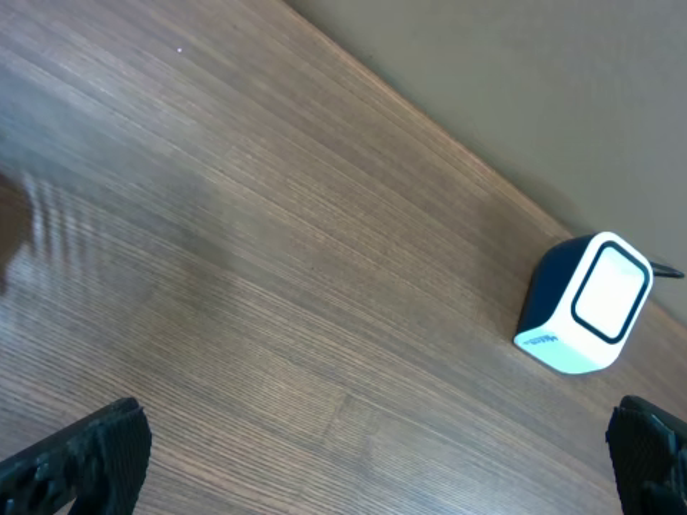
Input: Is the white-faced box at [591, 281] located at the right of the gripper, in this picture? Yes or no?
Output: Yes.
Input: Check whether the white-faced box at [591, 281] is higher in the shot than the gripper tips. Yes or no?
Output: Yes.
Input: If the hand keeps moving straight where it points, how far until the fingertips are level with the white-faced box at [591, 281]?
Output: 303 millimeters.
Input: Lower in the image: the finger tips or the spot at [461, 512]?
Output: The spot at [461, 512].
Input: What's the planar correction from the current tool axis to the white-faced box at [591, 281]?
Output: Right 194 millimeters, then down 134 millimeters.
